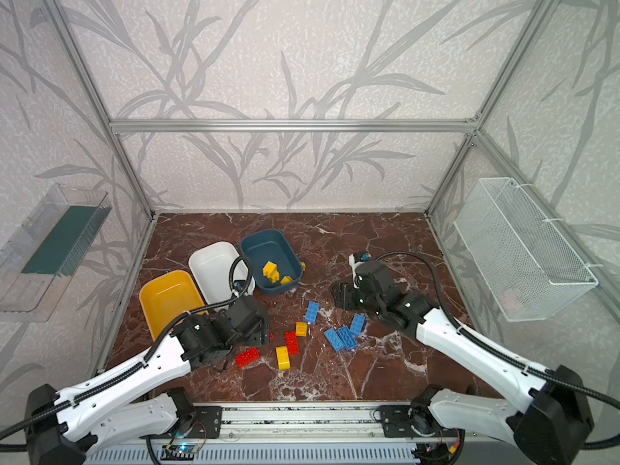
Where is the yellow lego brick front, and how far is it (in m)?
(282, 354), 0.843 m
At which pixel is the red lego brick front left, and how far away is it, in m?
(251, 355), 0.843 m
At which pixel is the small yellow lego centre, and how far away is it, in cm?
(301, 330), 89.4 cm
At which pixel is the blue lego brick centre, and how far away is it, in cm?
(312, 312), 93.5 cm
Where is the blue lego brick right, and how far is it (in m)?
(356, 326), 0.903 m
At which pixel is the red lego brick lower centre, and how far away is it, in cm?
(292, 342), 86.3 cm
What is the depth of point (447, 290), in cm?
100.6
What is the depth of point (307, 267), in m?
1.04
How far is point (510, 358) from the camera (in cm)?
45.2
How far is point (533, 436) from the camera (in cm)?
41.4
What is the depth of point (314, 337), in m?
0.90
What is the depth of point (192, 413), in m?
0.66
